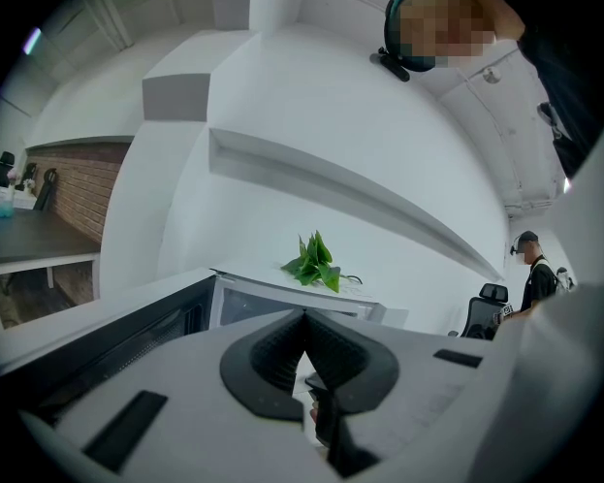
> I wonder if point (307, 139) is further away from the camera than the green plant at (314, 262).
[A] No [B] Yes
B
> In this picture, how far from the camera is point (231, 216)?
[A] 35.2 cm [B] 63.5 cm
B
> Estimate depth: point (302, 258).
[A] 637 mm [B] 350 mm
B
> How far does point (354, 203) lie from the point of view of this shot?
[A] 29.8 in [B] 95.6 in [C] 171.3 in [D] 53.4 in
A
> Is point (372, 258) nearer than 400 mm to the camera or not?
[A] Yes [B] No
B
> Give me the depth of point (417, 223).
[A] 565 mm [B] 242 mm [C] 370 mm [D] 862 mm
D
